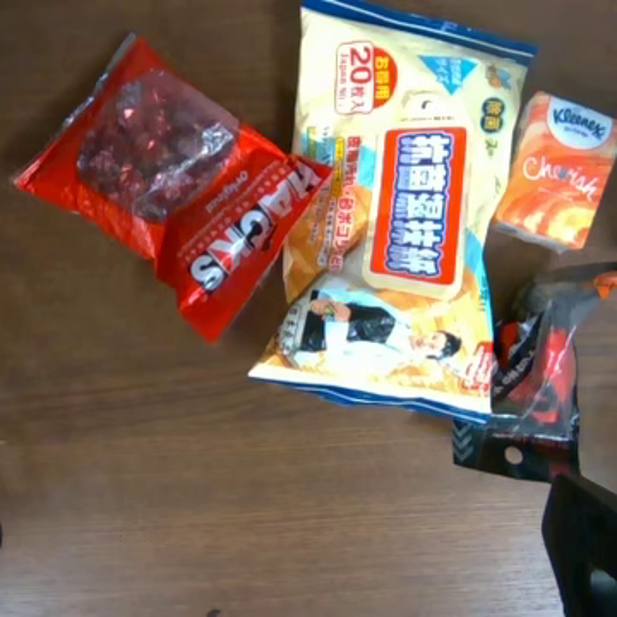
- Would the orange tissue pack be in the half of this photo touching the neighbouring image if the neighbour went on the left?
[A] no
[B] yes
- [A] no
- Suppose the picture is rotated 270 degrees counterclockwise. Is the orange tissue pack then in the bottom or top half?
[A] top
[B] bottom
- [B] bottom
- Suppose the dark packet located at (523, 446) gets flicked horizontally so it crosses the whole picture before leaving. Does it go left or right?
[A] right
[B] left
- [B] left
